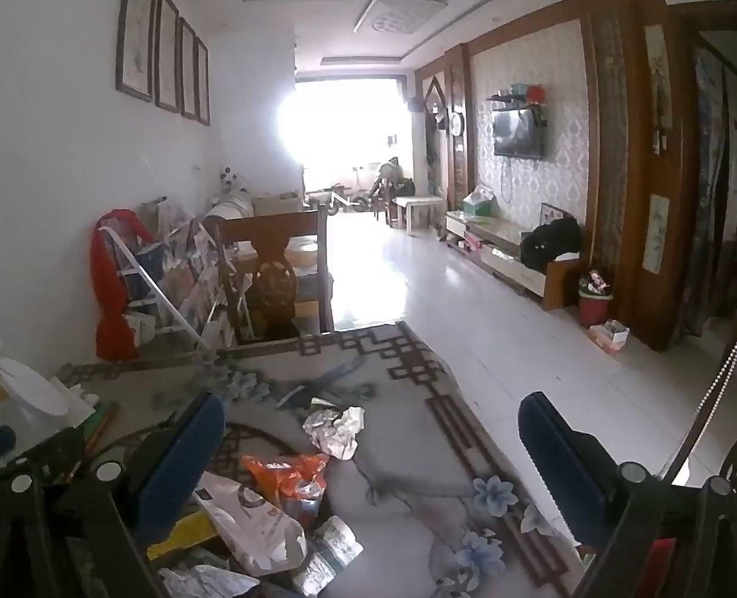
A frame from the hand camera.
Q1. Is the surface at 561,315 farther from the camera than the surface at 412,77, or is it the other way around?
A1. The surface at 412,77

Q2. the depth at the surface at 200,164?
A2. 8.1 ft

Q3. Is the surface at 418,93 or the surface at 284,370 the nearer one?
A3. The surface at 284,370

Q4. Say the depth of the surface at 115,216.
A4. 3.3 ft

